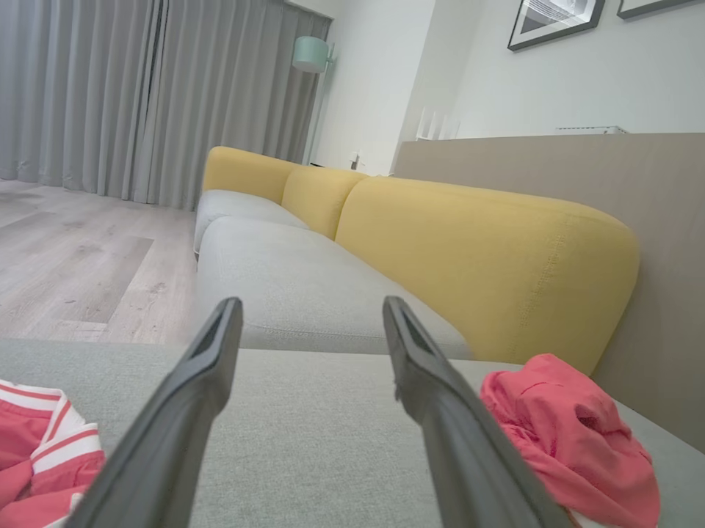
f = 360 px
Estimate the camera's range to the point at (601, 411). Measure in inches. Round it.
The point at (601, 411) sits about 13 inches away.
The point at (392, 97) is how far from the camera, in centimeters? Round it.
The camera is 209 centimeters from the point at (392, 97).
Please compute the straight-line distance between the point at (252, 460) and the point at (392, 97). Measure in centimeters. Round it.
Estimated: 215 centimeters.
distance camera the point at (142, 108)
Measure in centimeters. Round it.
Somewhere near 297 centimeters.
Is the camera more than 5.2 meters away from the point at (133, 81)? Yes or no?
no
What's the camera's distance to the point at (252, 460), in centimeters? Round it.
Around 25 centimeters.
